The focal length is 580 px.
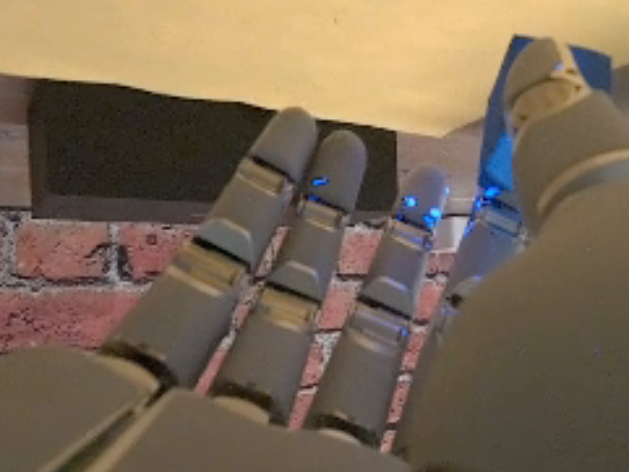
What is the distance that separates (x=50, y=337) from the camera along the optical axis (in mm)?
634

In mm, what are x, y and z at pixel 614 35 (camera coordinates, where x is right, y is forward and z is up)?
(140, 263, 86)

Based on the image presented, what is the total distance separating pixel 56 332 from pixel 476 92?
500 millimetres

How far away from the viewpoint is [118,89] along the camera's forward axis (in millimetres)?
311

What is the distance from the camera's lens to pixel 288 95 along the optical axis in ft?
1.085

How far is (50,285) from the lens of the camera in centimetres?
64.0

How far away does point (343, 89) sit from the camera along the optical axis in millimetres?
324

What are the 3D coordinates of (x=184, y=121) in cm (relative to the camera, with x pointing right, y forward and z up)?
(-6.6, 32.5, 5.4)

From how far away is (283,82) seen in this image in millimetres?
311

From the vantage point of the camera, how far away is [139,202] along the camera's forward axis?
31.3cm

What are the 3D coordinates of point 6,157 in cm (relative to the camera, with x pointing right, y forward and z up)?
(-20.9, 44.0, 4.7)

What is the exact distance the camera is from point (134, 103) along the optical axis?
31.4 centimetres

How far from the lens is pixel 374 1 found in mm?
231
